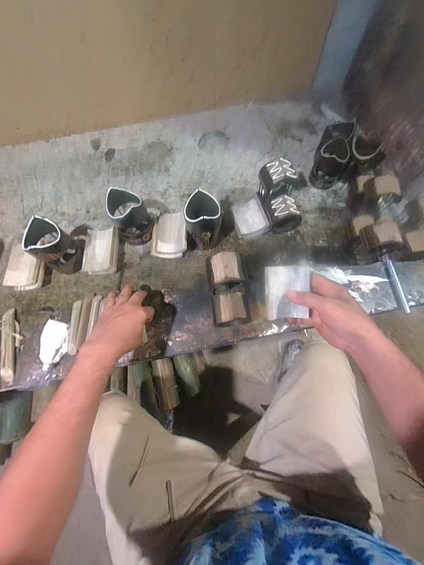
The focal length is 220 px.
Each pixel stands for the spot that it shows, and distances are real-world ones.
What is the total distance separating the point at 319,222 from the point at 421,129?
0.963 feet

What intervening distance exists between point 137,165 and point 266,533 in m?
0.82

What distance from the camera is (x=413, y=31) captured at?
501 mm

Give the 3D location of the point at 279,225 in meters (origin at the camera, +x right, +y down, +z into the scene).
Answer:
(0.160, -0.135, 0.529)

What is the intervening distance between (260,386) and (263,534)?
2.228ft

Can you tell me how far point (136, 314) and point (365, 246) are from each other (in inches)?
18.70

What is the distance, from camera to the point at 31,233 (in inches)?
18.28

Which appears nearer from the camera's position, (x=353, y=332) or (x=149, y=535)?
(x=353, y=332)

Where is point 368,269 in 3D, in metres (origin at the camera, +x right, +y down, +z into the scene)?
(0.373, -0.032, 0.533)

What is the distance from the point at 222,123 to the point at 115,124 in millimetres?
348

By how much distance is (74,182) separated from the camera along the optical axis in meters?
0.66

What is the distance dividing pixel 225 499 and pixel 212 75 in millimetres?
1039

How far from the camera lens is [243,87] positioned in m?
0.70

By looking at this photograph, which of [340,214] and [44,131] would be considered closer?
[340,214]

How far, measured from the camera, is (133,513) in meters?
0.39

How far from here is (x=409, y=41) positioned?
512mm

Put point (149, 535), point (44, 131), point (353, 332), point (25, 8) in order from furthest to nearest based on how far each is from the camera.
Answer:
point (44, 131), point (25, 8), point (149, 535), point (353, 332)

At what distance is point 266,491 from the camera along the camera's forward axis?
15.87 inches

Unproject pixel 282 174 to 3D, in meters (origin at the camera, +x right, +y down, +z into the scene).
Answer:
(0.151, -0.232, 0.480)

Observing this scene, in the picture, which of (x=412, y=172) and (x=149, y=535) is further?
(x=412, y=172)

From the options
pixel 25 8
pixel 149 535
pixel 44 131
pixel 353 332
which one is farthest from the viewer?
pixel 44 131

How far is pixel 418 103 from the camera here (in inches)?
20.19

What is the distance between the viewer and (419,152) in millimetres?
533
